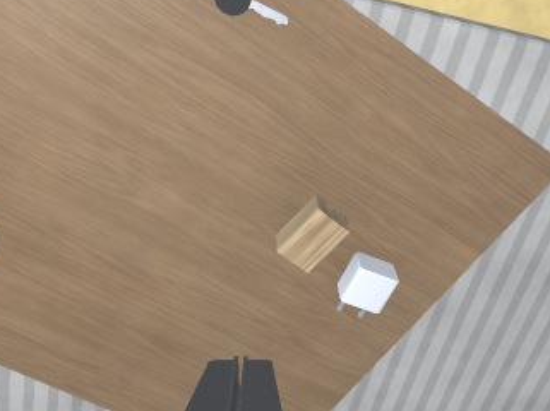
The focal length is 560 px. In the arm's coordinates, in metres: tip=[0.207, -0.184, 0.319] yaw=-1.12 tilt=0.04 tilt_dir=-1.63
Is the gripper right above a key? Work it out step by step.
Key: at (242, 0)
Spot straight below the gripper: (262, 42)
Gap right in the picture: about -0.012 m
Gap up in the picture: about 0.028 m
Picture right, in the arm's axes = (cos(yaw), sin(yaw)) = (cos(-1.12), sin(-1.12)) = (0.436, -0.900)
Picture up, in the arm's axes = (-sin(yaw), cos(yaw)) = (0.900, 0.436)
Move = gap right * picture right + gap up * picture up = -0.012 * (0.436, -0.900) + 0.028 * (0.900, 0.436) = (0.020, 0.023) m
Target = tip + move = (0.207, -0.184) + (0.020, 0.023) = (0.227, -0.161) m
Length of the move = sqrt(0.020^2 + 0.023^2) = 0.030 m
Lined up (within 0.02 m)? 0.030 >= 0.02, so no
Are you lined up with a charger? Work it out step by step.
Charger: at (367, 283)
Spot straight below the gripper: (262, 42)
Gap right in the picture: about 0.078 m
Gap up in the picture: about -0.179 m
Picture right, in the arm's axes = (cos(yaw), sin(yaw)) = (cos(-1.12), sin(-1.12)) = (0.436, -0.900)
Picture up, in the arm's axes = (-sin(yaw), cos(yaw)) = (0.900, 0.436)
Move = gap right * picture right + gap up * picture up = 0.078 * (0.436, -0.900) + (-0.179) * (0.900, 0.436) = (-0.127, -0.148) m
Target = tip + move = (0.207, -0.184) + (-0.127, -0.148) = (0.080, -0.332) m
Length of the move = sqrt((-0.127)^2 + (-0.148)^2) = 0.195 m
Lined up (within 0.02 m)? 0.195 >= 0.02, so no
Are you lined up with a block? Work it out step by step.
Block: at (312, 233)
Spot straight below the gripper: (262, 42)
Gap right in the picture: about 0.035 m
Gap up in the picture: about -0.136 m
Picture right, in the arm's axes = (cos(yaw), sin(yaw)) = (cos(-1.12), sin(-1.12)) = (0.436, -0.900)
Picture up, in the arm's axes = (-sin(yaw), cos(yaw)) = (0.900, 0.436)
Move = gap right * picture right + gap up * picture up = 0.035 * (0.436, -0.900) + (-0.136) * (0.900, 0.436) = (-0.107, -0.091) m
Target = tip + move = (0.207, -0.184) + (-0.107, -0.091) = (0.100, -0.275) m
Length of the move = sqrt((-0.107)^2 + (-0.091)^2) = 0.140 m
Lined up (within 0.02 m)? 0.140 >= 0.02, so no
